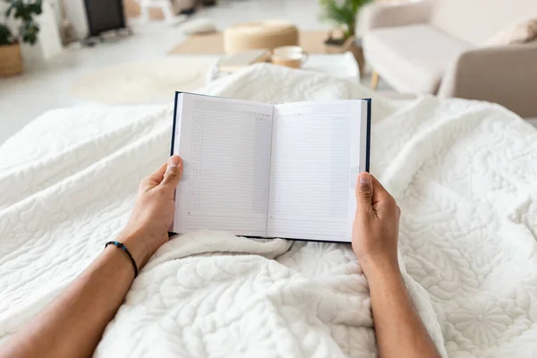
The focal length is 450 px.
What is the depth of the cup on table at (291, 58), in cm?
202.0
